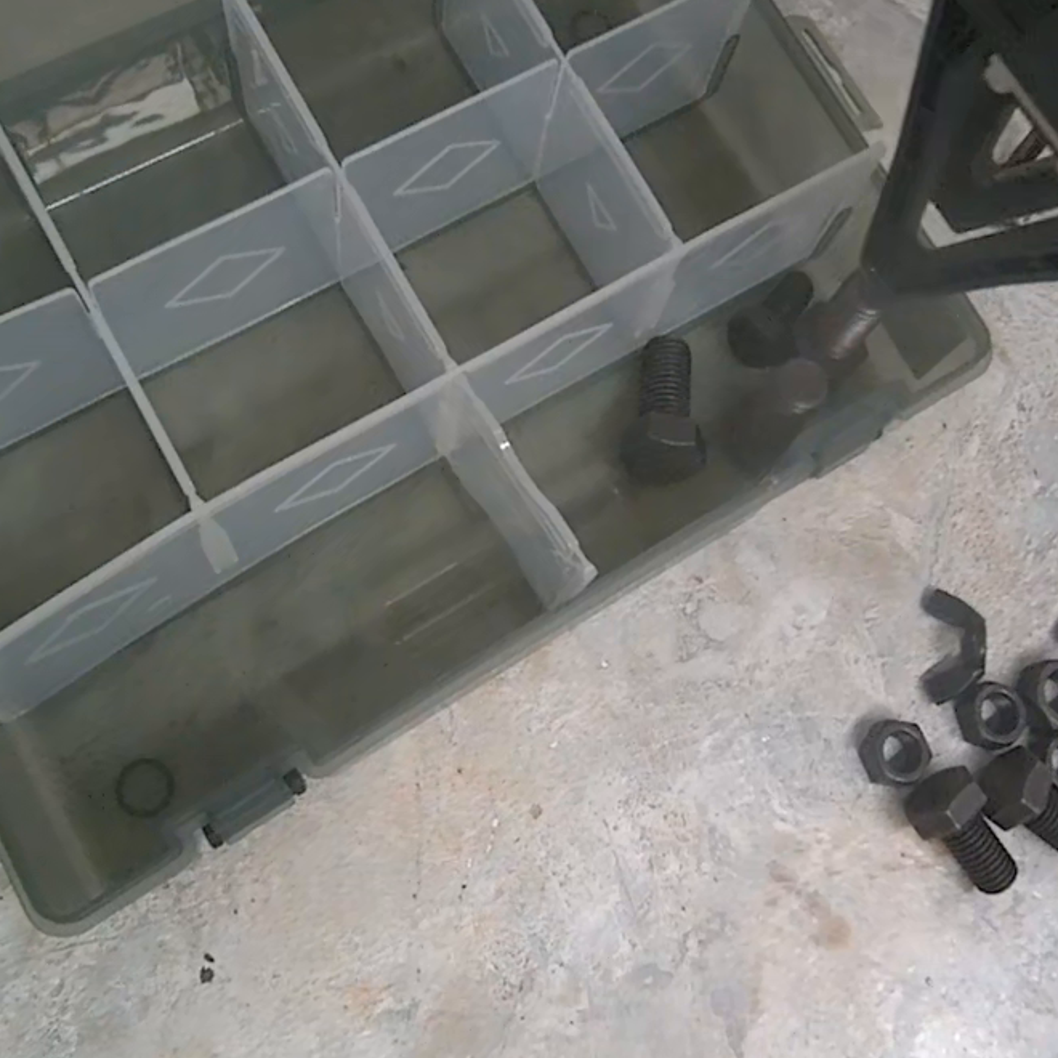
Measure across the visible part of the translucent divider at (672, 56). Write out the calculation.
True span ≈ 5.6 cm
Edges: (592, 97), (744, 21)
Span in the image = √((744 − 592)² + (97 − 21)²) = 170 px
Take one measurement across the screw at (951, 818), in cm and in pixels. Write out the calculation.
True span ≈ 3.9 cm
Edges: (930, 776), (989, 893)
Span in the image = √((989 − 930)² + (893 − 776)²) = 131 px
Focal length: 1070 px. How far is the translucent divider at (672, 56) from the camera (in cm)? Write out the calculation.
Depth = focal length × true span / span in the image = 1070 × 5.6 / 170 = 35.2 cm
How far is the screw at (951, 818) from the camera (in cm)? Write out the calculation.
Depth = focal length × true span / span in the image = 1070 × 3.9 / 131 = 31.9 cm
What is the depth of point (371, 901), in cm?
30.2
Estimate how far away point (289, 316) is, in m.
0.335
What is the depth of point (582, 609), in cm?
28.0
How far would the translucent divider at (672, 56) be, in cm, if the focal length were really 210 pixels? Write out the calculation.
Depth = focal length × true span / span in the image = 210 × 5.6 / 170 = 6.9 cm
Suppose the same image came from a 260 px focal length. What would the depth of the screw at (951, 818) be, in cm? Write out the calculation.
Depth = focal length × true span / span in the image = 260 × 3.9 / 131 = 7.7 cm
